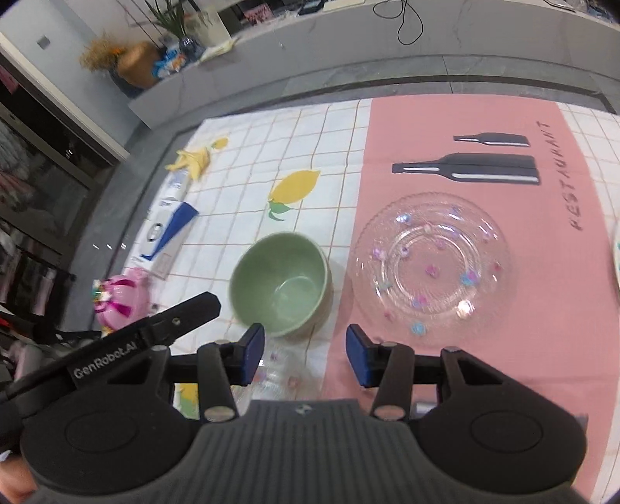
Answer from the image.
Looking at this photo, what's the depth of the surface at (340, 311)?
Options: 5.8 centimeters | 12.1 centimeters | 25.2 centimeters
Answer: 25.2 centimeters
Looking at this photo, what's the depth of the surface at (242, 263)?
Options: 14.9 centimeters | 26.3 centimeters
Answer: 26.3 centimeters
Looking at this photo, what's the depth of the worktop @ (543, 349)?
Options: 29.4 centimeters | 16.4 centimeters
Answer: 16.4 centimeters
